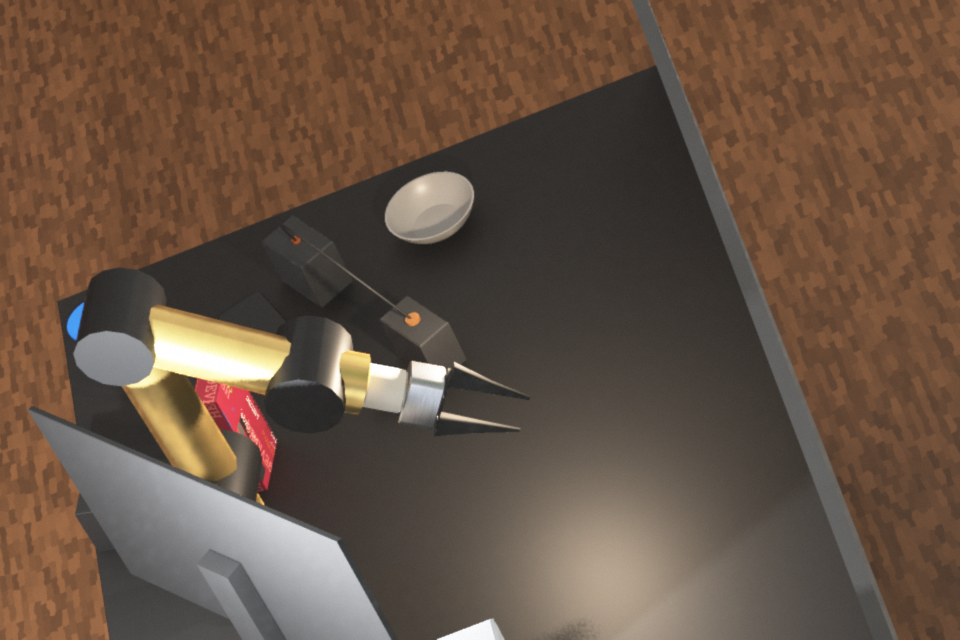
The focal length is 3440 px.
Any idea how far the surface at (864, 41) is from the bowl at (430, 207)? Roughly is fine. 1.6 m
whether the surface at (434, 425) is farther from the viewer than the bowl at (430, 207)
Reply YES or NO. NO
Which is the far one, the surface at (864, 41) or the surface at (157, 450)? the surface at (864, 41)
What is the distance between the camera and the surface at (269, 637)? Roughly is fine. 4.3 m
